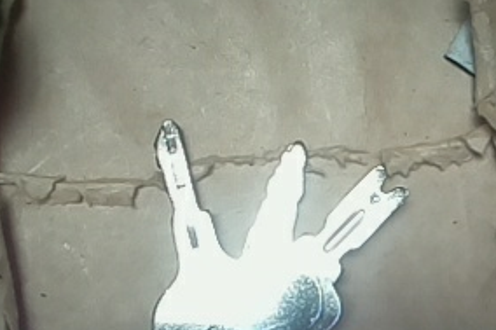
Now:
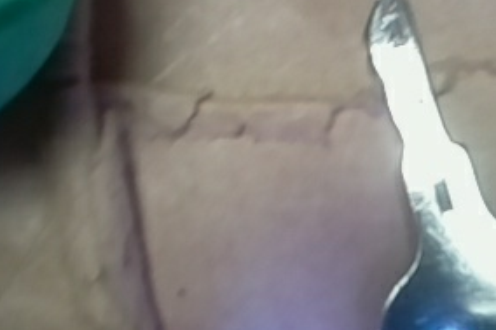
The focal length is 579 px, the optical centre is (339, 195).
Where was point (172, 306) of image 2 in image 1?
[36, 304]
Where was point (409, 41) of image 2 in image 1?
[180, 150]
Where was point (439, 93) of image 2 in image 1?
[199, 178]
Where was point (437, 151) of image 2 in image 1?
[192, 214]
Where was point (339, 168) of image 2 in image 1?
[140, 221]
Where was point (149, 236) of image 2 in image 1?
[24, 262]
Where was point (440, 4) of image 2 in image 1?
[203, 125]
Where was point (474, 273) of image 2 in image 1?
[218, 281]
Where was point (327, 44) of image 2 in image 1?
[134, 149]
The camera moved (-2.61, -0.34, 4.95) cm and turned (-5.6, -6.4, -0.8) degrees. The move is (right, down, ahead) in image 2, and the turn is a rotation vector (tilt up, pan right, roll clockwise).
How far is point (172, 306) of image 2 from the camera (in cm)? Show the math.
In image 1: (36, 304)
Lens distortion: too large to triangulate
Estimated depth ≈ 6.4 cm
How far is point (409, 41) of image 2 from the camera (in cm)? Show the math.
In image 1: (180, 150)
Lens distortion: small
Without the rotation = (180, 150) rotated by (5.6, 6.4, 0.8) degrees = (247, 92)
Disparity in x = 247 - 409 = -162 px
Pixels from centre = 247 - 339 = -92 px
Depth = (focal length * move right - pixels from centre * move ahead) / disparity = (579 * (-2.61) - (-92) * 4.95) / (-162) = (-1511.19 - (-455.4)) / (-162) = -1055.79 / (-162) = 6.5 cm
